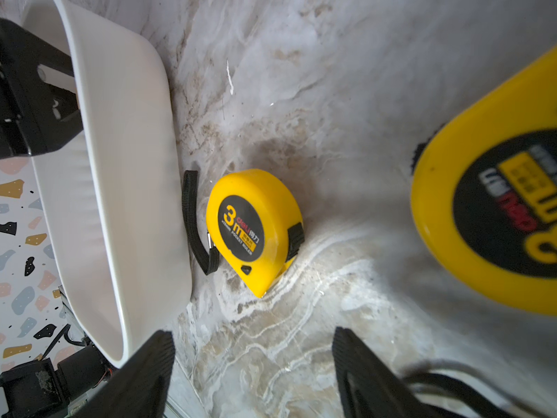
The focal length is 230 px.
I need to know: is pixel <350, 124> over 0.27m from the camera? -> nope
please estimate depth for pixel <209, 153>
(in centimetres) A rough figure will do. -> 16cm
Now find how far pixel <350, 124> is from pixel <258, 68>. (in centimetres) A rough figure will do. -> 6cm
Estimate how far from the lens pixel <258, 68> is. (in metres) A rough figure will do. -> 0.13m
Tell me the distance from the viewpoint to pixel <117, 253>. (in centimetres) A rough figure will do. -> 13cm
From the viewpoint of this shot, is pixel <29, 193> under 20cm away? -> nope
